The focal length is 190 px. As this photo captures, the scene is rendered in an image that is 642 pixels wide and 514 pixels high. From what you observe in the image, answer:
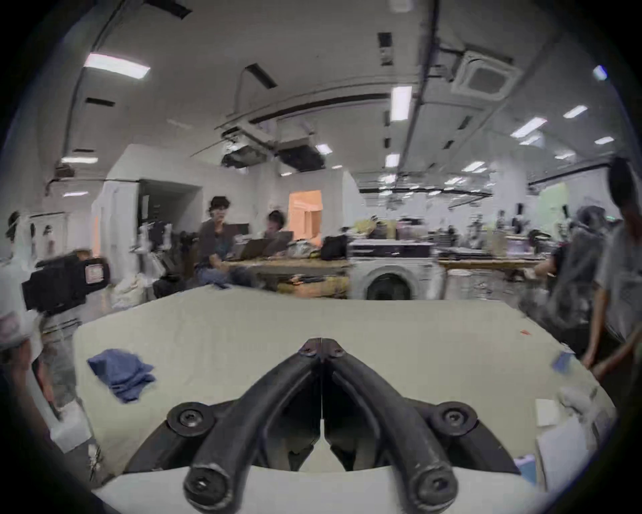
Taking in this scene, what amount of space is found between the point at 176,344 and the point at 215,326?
0.633 feet

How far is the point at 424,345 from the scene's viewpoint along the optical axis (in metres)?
0.525

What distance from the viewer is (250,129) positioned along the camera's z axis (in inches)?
138.19

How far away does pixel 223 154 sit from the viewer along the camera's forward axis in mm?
5276

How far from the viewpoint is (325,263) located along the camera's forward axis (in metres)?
1.274

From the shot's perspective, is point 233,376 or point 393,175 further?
point 393,175

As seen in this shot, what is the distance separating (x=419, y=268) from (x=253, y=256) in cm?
129.4

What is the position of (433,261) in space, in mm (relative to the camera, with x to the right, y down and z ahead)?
(768, 30, 1153)

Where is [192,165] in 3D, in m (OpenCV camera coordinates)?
(-3.373, -2.389, 3.856)

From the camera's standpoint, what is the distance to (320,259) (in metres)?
1.401

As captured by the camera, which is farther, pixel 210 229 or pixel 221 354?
pixel 210 229

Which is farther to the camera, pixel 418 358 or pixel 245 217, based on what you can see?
pixel 245 217

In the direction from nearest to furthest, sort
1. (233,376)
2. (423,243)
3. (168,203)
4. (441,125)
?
1. (233,376)
2. (423,243)
3. (168,203)
4. (441,125)

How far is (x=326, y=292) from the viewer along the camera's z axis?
157.9cm

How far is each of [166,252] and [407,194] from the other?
27.675ft

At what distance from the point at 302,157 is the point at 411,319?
560.0cm

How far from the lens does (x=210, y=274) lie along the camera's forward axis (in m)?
1.564

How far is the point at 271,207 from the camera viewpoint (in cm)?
615.6

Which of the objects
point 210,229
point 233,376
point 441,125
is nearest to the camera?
point 233,376

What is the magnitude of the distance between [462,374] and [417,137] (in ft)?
29.493

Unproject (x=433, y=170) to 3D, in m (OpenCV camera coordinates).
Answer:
(5.149, -3.965, 7.103)

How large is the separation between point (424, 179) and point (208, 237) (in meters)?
8.727

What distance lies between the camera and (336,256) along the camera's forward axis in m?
1.352
